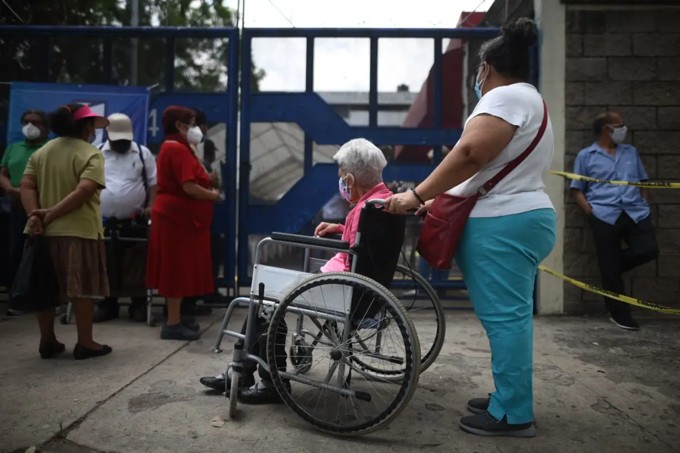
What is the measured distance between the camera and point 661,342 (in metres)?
4.09

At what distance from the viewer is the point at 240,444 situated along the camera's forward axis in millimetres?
2312

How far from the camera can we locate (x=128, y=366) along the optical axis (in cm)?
340

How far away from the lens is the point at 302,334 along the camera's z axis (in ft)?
9.21

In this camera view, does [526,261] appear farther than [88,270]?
No

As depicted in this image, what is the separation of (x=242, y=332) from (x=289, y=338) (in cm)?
30

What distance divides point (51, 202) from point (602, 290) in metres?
3.93

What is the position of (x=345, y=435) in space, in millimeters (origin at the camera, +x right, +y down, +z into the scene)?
(22, 842, 2361)

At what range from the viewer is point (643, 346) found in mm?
3982

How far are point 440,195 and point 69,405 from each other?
196 cm

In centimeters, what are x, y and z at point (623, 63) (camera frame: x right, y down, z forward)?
(232, -134, 482)

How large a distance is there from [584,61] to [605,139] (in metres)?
0.70

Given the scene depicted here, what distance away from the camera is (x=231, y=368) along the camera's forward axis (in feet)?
8.57

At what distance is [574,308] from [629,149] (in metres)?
1.36

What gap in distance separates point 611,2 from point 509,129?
3269mm

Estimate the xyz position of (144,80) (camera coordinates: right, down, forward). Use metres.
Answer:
(-1.73, -1.29, 5.18)

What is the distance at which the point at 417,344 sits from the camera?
2238 millimetres

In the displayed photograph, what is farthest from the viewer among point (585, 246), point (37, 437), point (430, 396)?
point (585, 246)

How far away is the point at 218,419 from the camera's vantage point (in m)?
2.57

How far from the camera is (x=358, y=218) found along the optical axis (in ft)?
8.55

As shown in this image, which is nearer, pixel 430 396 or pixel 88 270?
pixel 430 396

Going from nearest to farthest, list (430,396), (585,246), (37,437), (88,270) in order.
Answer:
1. (37,437)
2. (430,396)
3. (88,270)
4. (585,246)

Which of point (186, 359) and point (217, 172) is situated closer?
point (186, 359)
